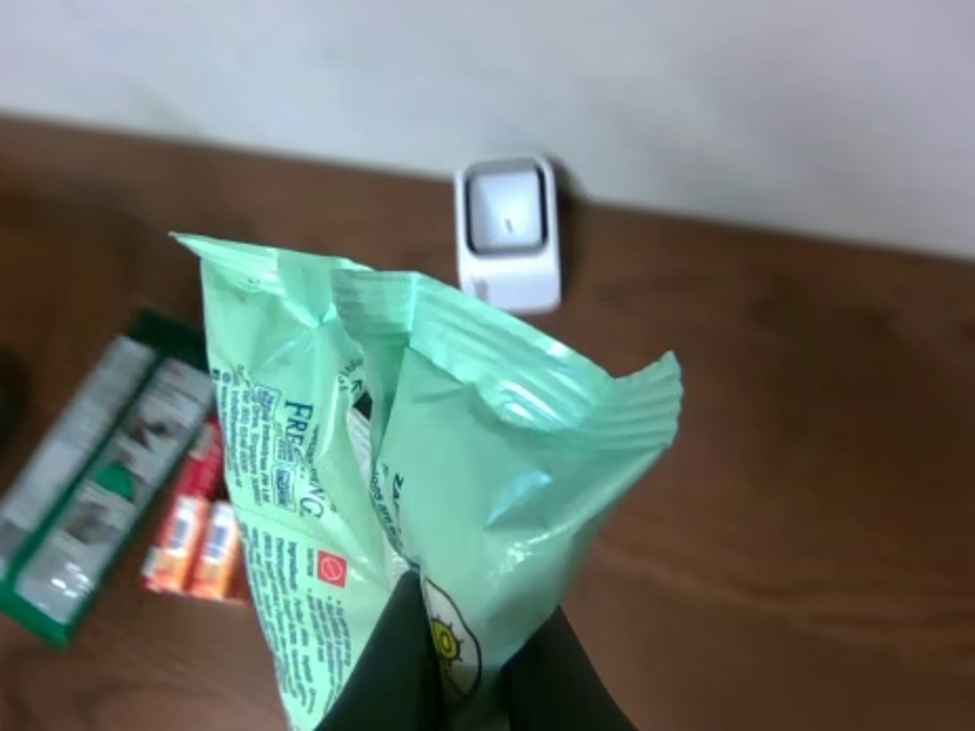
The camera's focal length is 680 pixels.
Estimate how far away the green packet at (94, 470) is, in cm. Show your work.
True size ≈ 29.5 cm
Edges: (3, 610), (188, 327)
Size in pixels = √((188 − 3)² + (610 − 327)²) = 338 px
Distance = focal length × true size / size in pixels = 680 × 29.5 / 338 = 59.3 cm
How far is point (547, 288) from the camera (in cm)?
60.7
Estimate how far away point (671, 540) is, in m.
0.537
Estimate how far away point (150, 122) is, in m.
0.808
